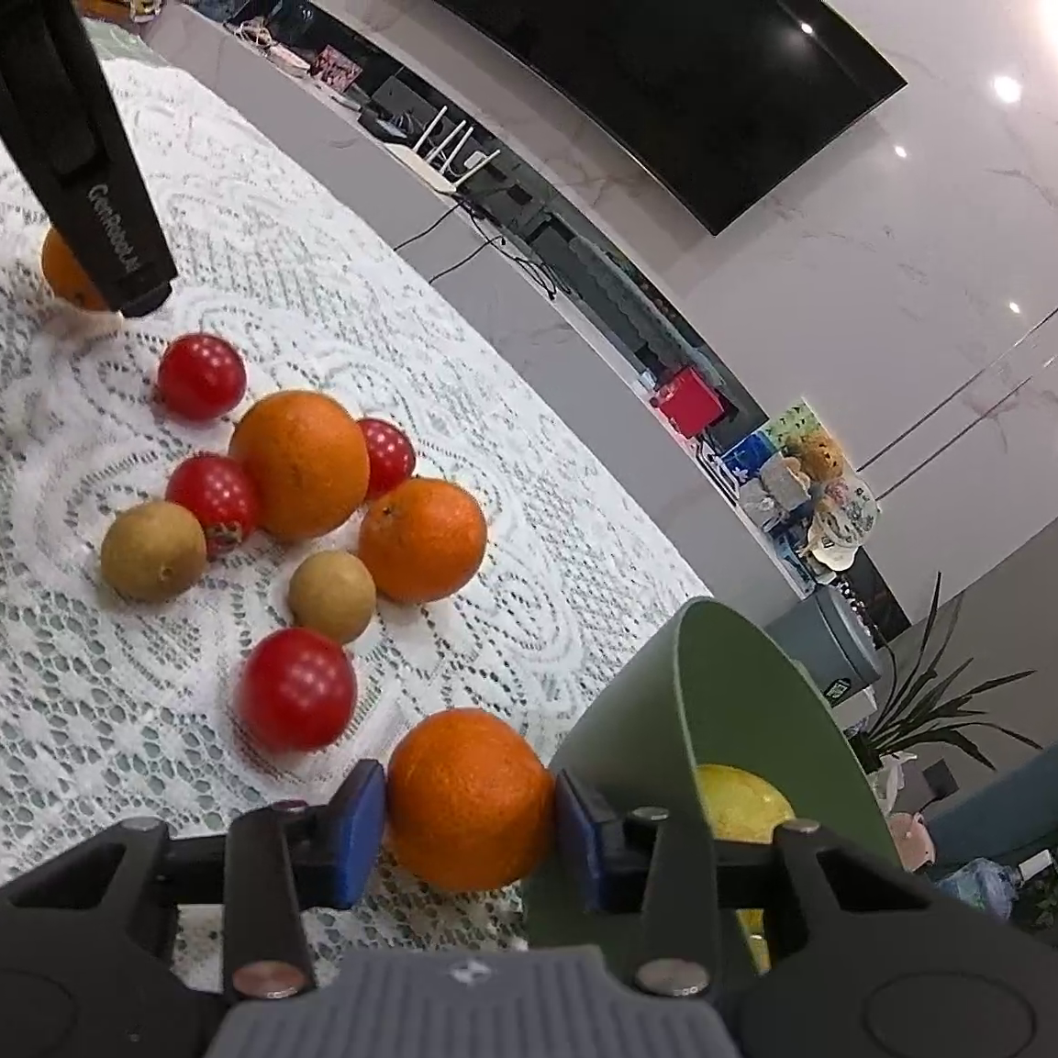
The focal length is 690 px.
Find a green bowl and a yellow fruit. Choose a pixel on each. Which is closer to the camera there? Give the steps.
Green bowl: pixel (709, 689), depth: about 25.5 cm
Yellow fruit: pixel (332, 590), depth: about 19.3 cm
Depths: 19.3 < 25.5
Closer to the camera: yellow fruit
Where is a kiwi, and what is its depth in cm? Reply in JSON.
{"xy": [153, 552], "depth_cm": 15.1}
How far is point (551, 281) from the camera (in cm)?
156.4
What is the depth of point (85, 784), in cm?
12.8
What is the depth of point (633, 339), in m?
1.657
